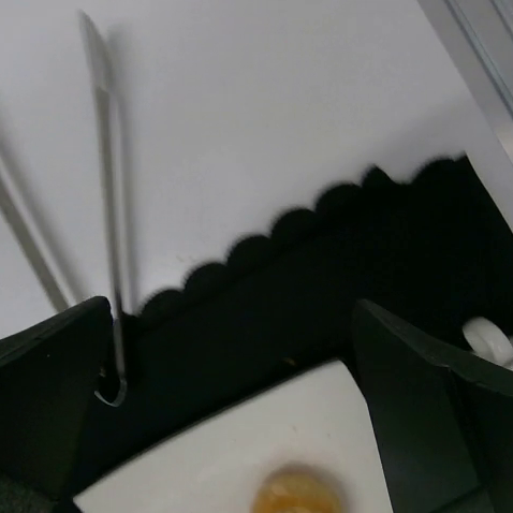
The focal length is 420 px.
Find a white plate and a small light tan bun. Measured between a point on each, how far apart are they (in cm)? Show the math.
White plate: pixel (311, 421), depth ≈ 27.7 cm
Small light tan bun: pixel (290, 493), depth ≈ 26.8 cm
Difference in the image plane ≈ 4.5 cm
Depth difference = 27.7 - 26.8 = 0.9 cm
Total distance = sqrt(difference in the image plane^2 + depth difference^2) = sqrt(4.5^2 + 0.9^2) = 4.6 cm
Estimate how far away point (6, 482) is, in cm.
8.8
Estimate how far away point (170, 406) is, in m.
0.293
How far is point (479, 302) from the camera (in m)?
0.278
